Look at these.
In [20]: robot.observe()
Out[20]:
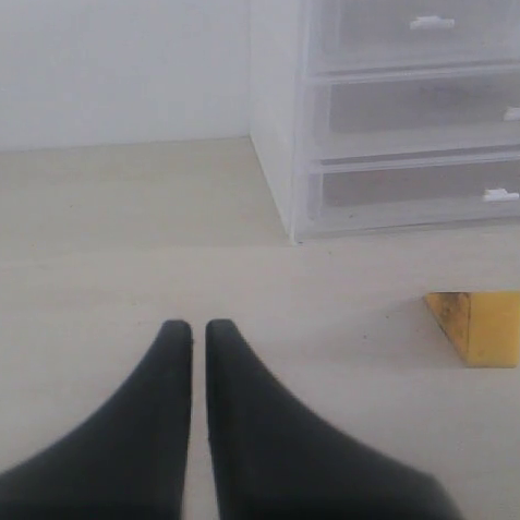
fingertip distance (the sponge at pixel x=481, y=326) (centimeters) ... 28
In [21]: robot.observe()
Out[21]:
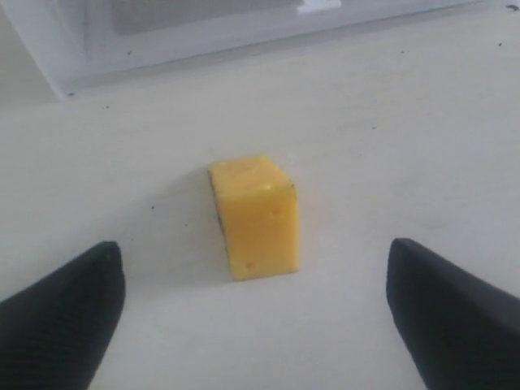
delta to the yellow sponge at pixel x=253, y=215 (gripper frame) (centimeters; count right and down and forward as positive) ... 0, 0, 4
